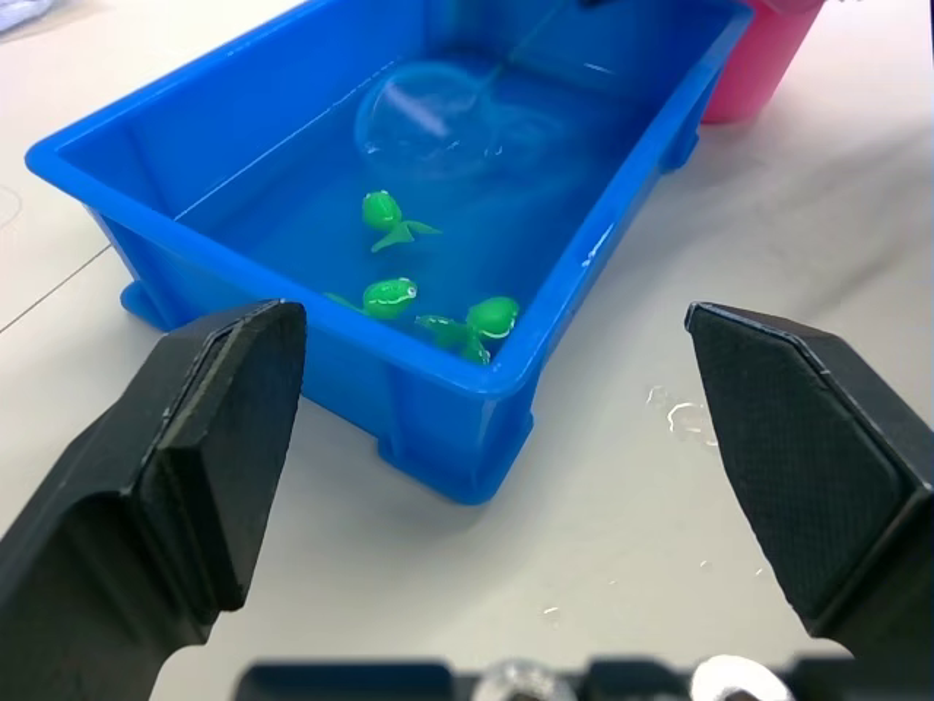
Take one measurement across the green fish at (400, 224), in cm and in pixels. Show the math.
Real span ≈ 2.0 cm
Endpoints: (393, 197), (405, 241)
Apparent span = sqrt((405 - 393)^2 + (241 - 197)^2) = 46 px
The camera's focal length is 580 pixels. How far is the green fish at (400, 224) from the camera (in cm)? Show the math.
Depth = focal length * real span / apparent span = 580 * 2.0 / 46 = 25.2 cm
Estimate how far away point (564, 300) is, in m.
0.169
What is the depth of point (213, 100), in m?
0.241
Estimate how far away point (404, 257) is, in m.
0.259
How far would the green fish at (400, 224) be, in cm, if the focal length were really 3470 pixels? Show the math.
Depth = focal length * real span / apparent span = 3470 * 2.0 / 46 = 150.9 cm
